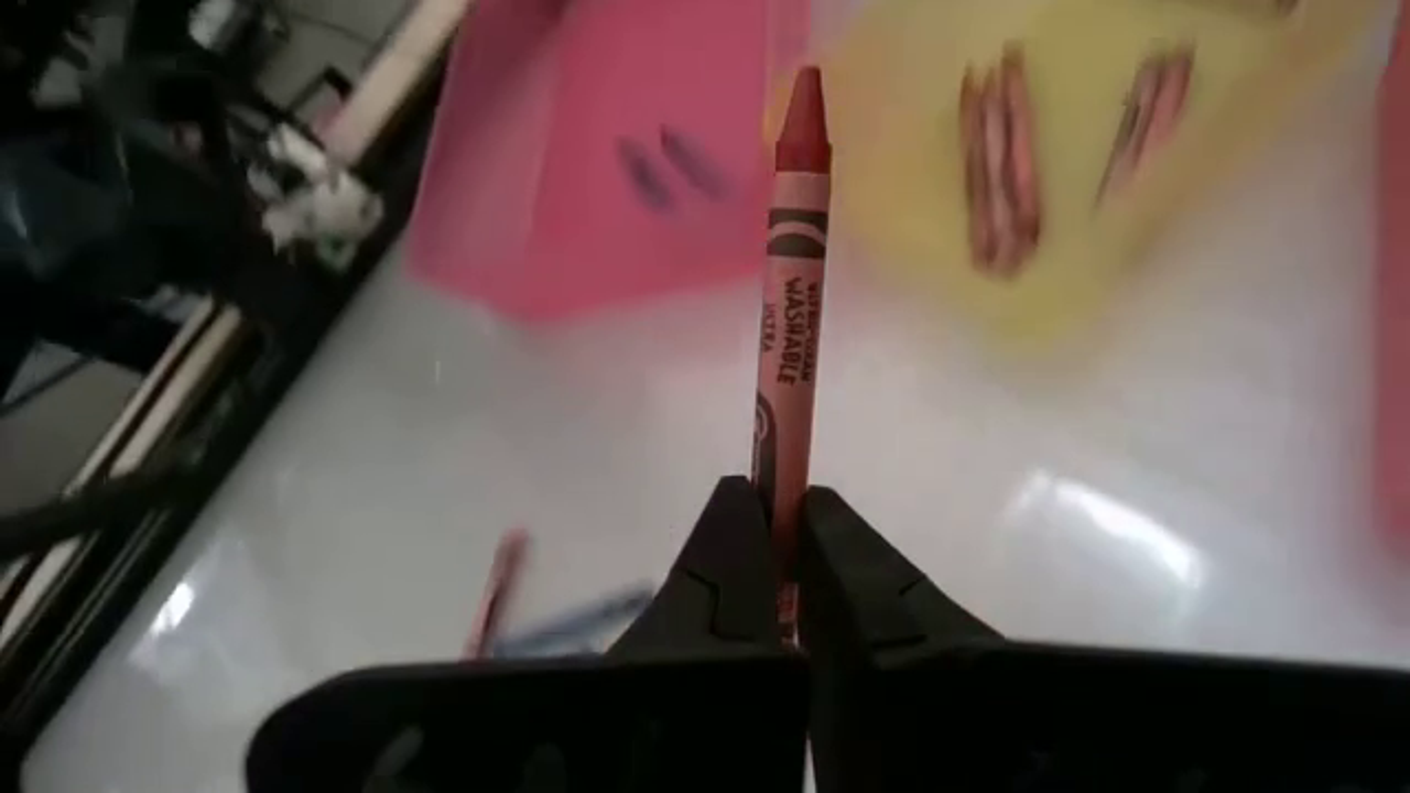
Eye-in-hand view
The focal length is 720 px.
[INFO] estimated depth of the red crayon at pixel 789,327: 9.7 centimetres
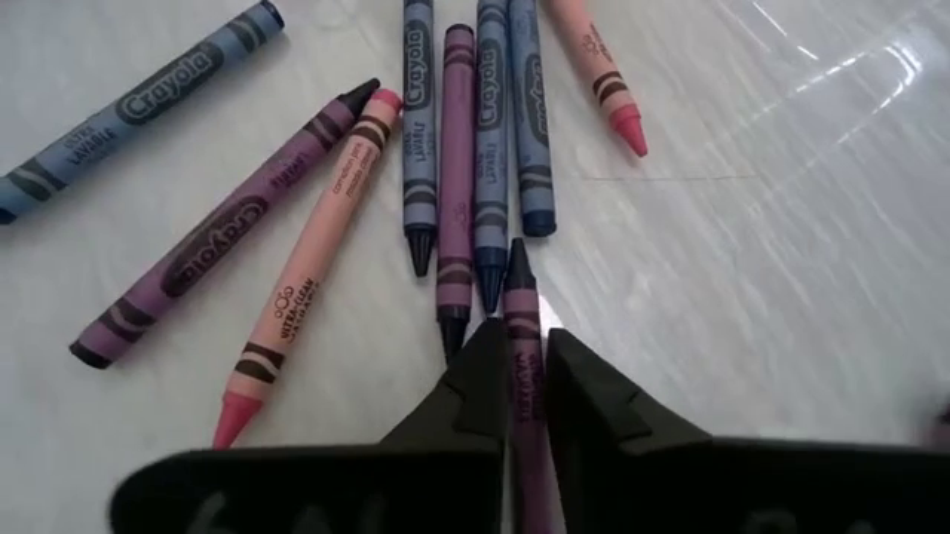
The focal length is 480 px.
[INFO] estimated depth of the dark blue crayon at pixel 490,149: 12.1 centimetres
